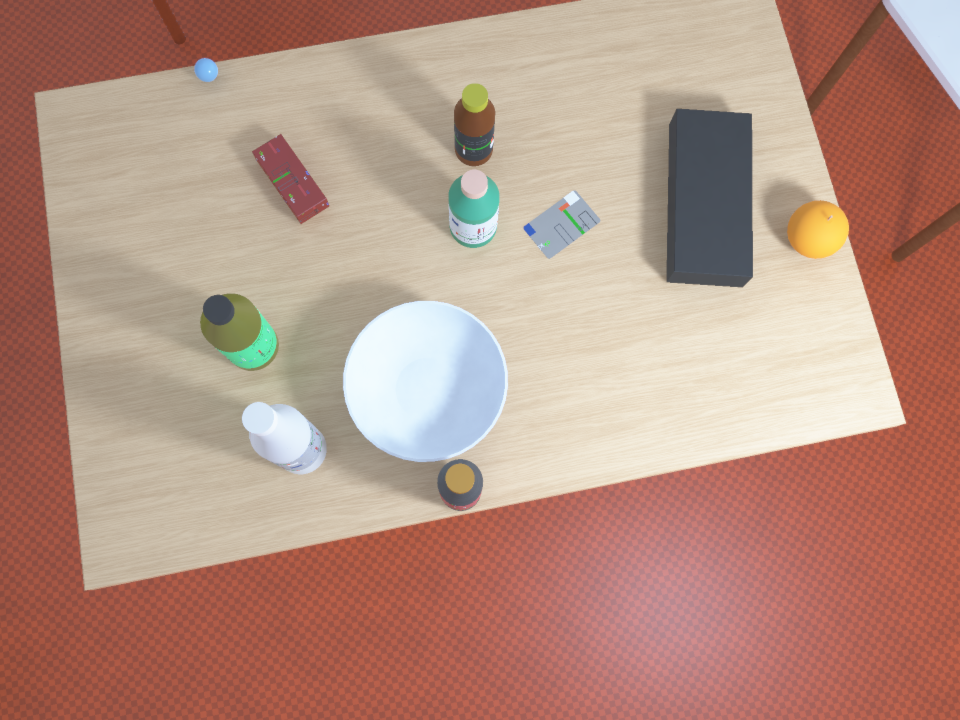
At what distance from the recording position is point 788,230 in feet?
3.639

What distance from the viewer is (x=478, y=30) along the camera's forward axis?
1199mm

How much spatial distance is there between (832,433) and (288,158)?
29.55 inches

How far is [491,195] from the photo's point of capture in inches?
40.60

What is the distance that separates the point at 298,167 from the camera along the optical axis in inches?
44.15

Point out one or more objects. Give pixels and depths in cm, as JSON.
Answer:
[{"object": "bowl", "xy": [425, 381], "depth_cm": 108.5}, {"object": "ball", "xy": [206, 70], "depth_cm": 114.9}]

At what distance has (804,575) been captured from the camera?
1.809 m

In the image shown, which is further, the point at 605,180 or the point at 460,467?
the point at 605,180

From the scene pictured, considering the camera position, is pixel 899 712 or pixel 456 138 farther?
pixel 899 712

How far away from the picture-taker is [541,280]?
1.121 meters

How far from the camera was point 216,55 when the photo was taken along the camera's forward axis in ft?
6.723

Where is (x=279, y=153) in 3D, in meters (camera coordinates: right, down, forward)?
(-0.252, -0.260, 1.125)

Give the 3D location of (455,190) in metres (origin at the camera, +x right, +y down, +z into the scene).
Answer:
(-0.028, -0.196, 1.034)

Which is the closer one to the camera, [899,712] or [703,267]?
[703,267]

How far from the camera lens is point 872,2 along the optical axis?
210.9 centimetres

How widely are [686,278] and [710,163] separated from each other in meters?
0.148

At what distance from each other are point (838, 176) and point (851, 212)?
0.089 meters

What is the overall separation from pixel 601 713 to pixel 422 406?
3.174ft
